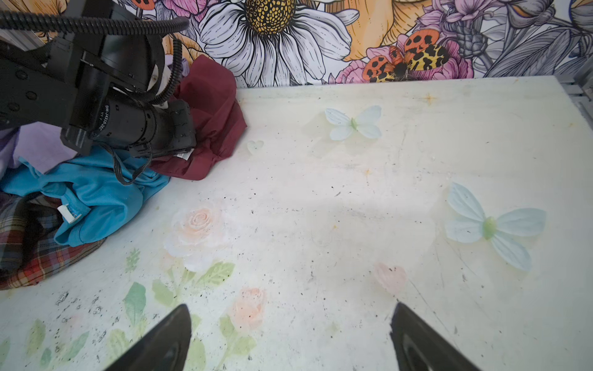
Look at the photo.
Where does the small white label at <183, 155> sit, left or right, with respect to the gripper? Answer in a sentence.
In the photo, the small white label at <183, 155> is found to the left of the gripper.
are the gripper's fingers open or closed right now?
open
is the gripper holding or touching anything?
no, there's nothing between its fingers.
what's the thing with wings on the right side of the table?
a pale butterfly decoration
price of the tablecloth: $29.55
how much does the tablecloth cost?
the tablecloth costs $29.55.
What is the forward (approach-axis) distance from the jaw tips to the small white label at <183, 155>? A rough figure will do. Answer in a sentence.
Along the gripper's pointing direction, the small white label at <183, 155> lies ahead of the fingertips by 277mm.
